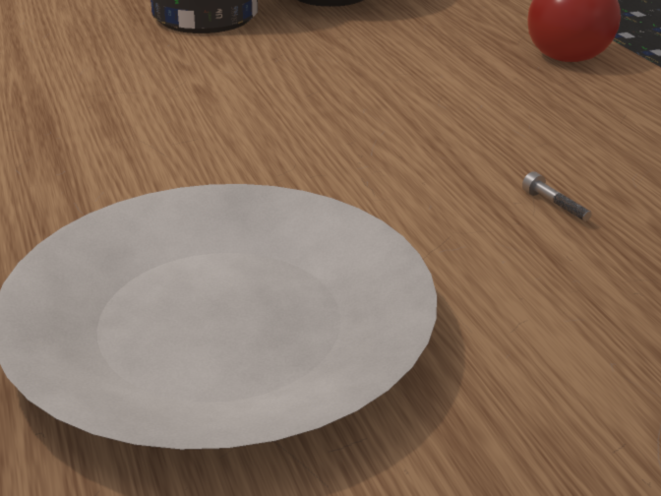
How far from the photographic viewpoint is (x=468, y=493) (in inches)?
12.04

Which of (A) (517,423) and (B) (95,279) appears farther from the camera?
(B) (95,279)

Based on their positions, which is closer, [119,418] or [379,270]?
[119,418]

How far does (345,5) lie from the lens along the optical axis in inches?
28.86

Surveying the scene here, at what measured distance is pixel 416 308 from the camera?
36.4cm

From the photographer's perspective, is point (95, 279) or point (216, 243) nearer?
point (95, 279)

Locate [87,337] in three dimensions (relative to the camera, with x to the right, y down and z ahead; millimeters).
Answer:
(-98, 36, 364)

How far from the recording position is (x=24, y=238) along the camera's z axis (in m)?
0.436

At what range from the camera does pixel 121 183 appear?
48.3 centimetres

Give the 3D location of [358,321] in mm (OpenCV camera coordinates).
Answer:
(11, 30, 372)

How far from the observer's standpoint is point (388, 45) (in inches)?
25.93

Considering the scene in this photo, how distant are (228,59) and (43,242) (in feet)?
0.901

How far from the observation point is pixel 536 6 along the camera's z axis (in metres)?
0.614

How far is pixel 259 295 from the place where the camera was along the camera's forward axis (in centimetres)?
39.2

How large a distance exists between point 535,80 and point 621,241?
0.199m

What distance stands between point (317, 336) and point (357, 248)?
0.055 m

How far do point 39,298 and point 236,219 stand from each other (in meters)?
0.102
